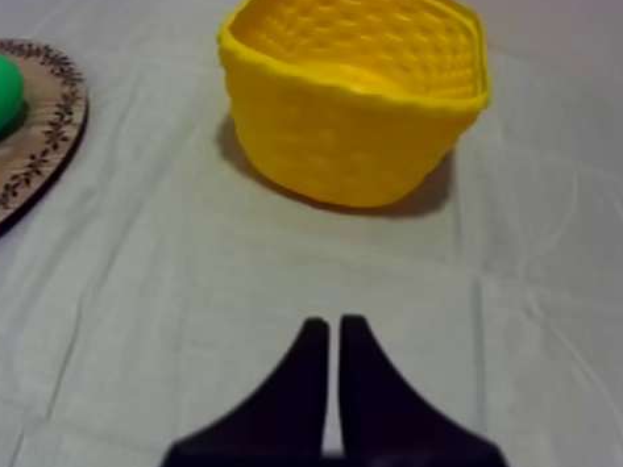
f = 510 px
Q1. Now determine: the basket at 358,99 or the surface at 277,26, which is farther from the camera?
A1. The surface at 277,26

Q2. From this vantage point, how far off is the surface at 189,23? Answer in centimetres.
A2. 51.8 cm

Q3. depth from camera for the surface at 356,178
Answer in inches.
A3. 13.3 in

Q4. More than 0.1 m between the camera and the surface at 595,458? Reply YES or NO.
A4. YES

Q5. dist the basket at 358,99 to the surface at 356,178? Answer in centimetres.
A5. 6.7 cm

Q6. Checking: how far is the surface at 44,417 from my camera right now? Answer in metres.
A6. 0.234 m

